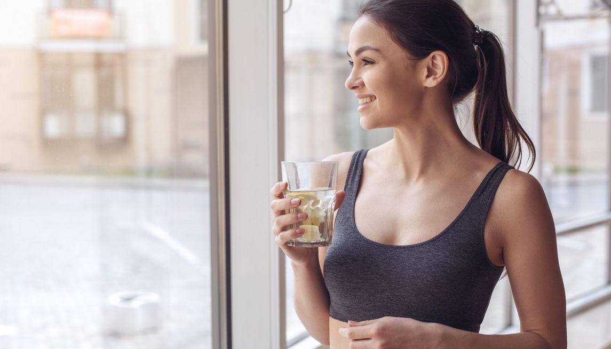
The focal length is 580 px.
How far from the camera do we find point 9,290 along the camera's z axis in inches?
45.8

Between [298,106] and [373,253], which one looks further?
[298,106]

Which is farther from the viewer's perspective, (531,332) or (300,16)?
(300,16)

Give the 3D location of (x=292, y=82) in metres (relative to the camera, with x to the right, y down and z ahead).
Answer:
(-0.06, -0.40, 2.52)

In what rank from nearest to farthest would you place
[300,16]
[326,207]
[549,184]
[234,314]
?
[326,207], [234,314], [300,16], [549,184]

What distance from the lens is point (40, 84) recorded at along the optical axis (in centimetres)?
121

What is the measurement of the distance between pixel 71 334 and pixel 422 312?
77 centimetres

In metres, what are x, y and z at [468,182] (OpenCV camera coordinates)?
(0.34, 0.02, 1.22)

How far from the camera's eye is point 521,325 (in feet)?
3.80

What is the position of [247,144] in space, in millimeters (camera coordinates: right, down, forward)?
(-155, -81, 1573)

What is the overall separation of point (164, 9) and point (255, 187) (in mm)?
518

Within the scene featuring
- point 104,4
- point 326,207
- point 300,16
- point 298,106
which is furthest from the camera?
point 298,106

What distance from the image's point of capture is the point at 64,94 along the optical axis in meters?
1.25

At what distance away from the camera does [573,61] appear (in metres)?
4.61

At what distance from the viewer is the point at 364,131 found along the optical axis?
281 centimetres

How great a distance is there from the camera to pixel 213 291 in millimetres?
1634

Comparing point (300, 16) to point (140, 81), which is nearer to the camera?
point (140, 81)

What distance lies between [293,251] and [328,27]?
161 cm

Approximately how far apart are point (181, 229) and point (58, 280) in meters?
0.42

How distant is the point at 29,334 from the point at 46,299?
0.08 metres

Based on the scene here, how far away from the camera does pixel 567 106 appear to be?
463 cm

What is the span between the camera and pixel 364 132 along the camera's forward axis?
279 cm

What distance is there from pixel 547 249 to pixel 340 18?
1807mm
